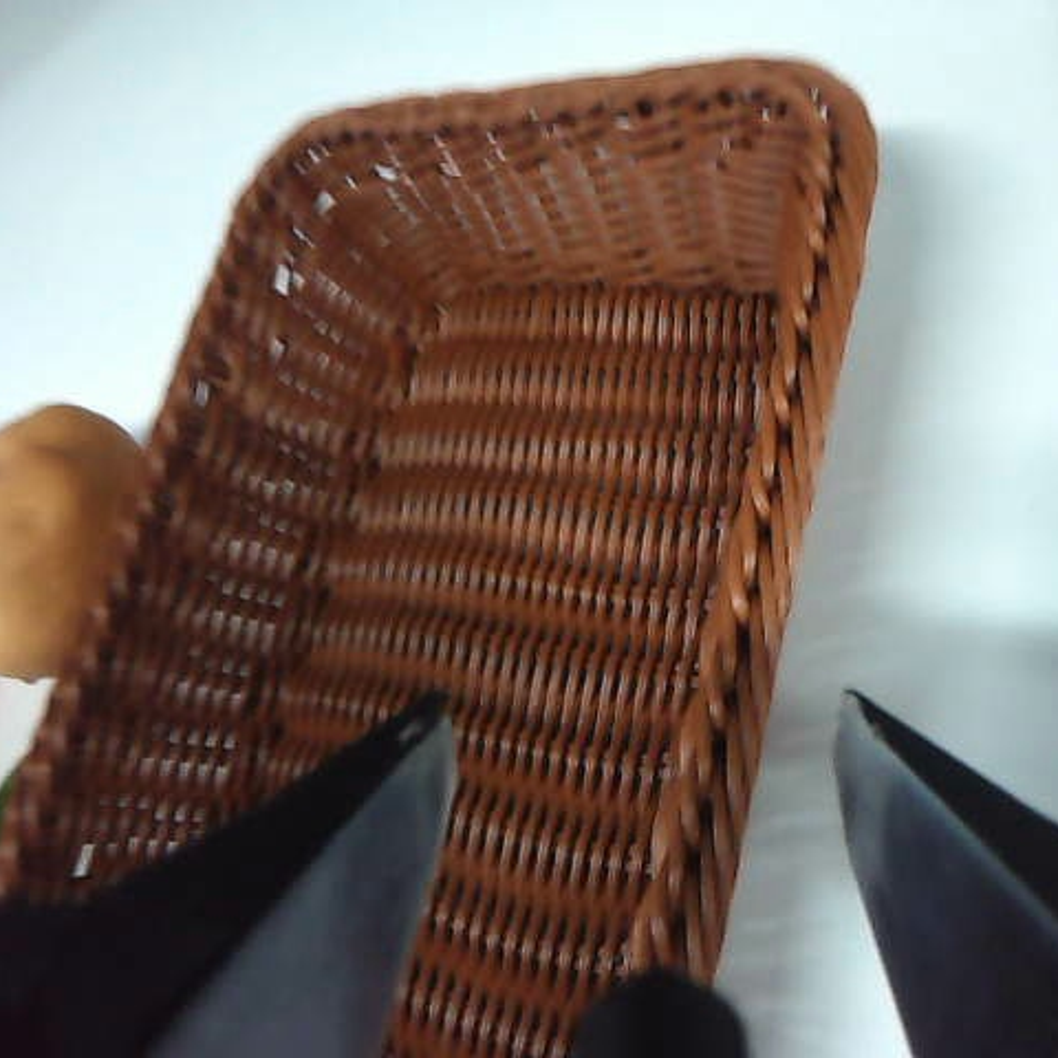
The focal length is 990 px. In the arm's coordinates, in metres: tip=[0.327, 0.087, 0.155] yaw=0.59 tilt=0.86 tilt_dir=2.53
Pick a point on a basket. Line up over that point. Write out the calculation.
Basket: pixel (565, 508)
Where the gripper would land: (857, 860)
Error right in the image ~ -0.072 m
Error up in the image ~ 0.094 m
Image right, in the arm's axes = (cos(yaw), sin(yaw)) = (cos(0.59), sin(0.59)) = (0.831, 0.556)
Image up, in the arm's axes = (-sin(yaw), cos(yaw)) = (-0.556, 0.831)
Move = error right * image right + error up * image up = -0.072 * (0.831, 0.556) + 0.094 * (-0.556, 0.831) = (-0.112, 0.038) m
Goal = tip + move = (0.327, 0.087) + (-0.112, 0.038) = (0.215, 0.125) m
Length of the move = sqrt((-0.112)**2 + 0.038**2) = 0.118 m
Already lined up (within 0.02 m)? 0.118 >= 0.02, so no
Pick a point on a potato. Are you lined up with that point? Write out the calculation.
Potato: pixel (31, 536)
Where the gripper would land: (857, 860)
Error right in the image ~ -0.219 m
Error up in the image ~ 0.089 m
Image right, in the arm's axes = (cos(yaw), sin(yaw)) = (cos(0.59), sin(0.59)) = (0.831, 0.556)
Image up, in the arm's axes = (-sin(yaw), cos(yaw)) = (-0.556, 0.831)
Move = error right * image right + error up * image up = -0.219 * (0.831, 0.556) + 0.089 * (-0.556, 0.831) = (-0.231, -0.048) m
Goal = tip + move = (0.327, 0.087) + (-0.231, -0.048) = (0.096, 0.039) m
Length of the move = sqrt((-0.231)**2 + (-0.048)**2) = 0.236 m
Lined up (within 0.02 m)? 0.236 >= 0.02, so no
